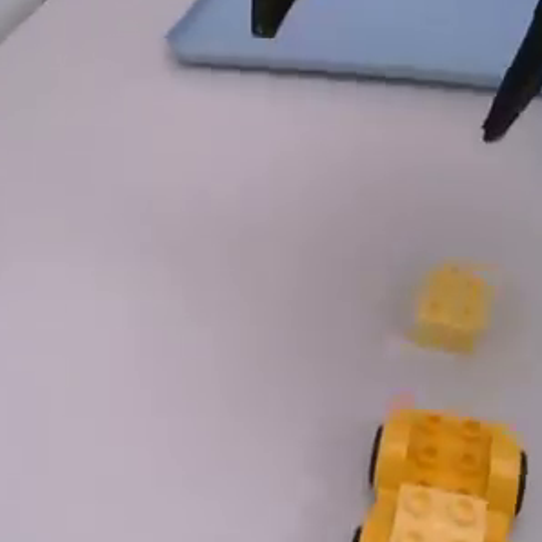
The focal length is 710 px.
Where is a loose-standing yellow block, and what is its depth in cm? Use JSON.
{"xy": [451, 311], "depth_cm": 34.8}
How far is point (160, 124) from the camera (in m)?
0.534
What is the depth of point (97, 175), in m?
0.495
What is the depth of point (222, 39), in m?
0.613
